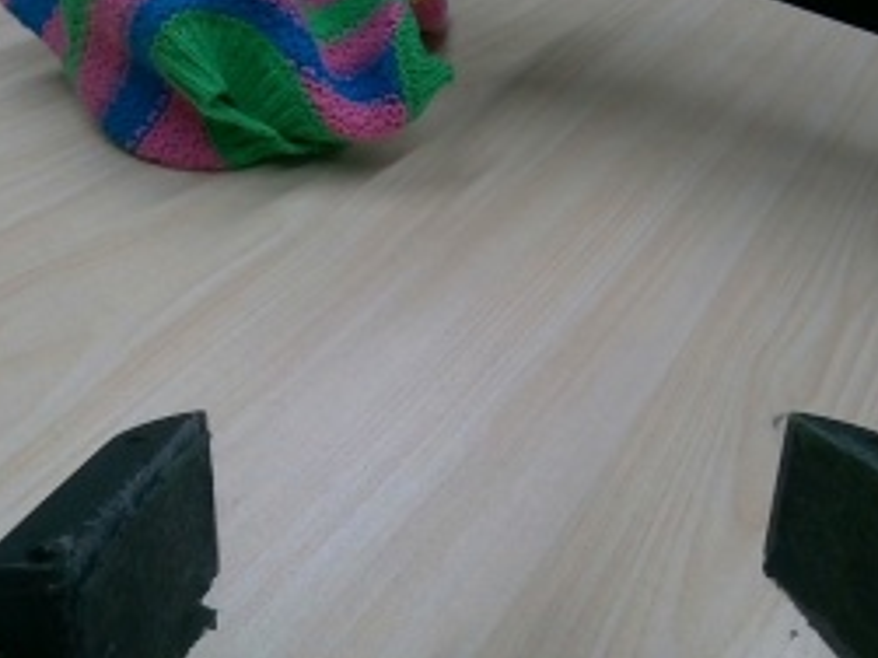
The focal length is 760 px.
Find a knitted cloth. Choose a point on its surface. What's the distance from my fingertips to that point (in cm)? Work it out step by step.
Where the fingertips would meet: at (495, 453), depth ≈ 11.2 cm
Knitted cloth: at (229, 78), depth ≈ 23.1 cm
Forward = object depth - fingertip depth = 23.1 - 11.2 = 11.9 cm
Right of the fingertips ≈ -7.0 cm
Down from the fingertips ≈ -10.7 cm
Total distance = √(forward² + right² + down²) = √(11.9² + (-7.0)² + (-10.7)²) = 17.5 cm
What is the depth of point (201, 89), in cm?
22.6
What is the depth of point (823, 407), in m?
0.216
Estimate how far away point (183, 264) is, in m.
0.225
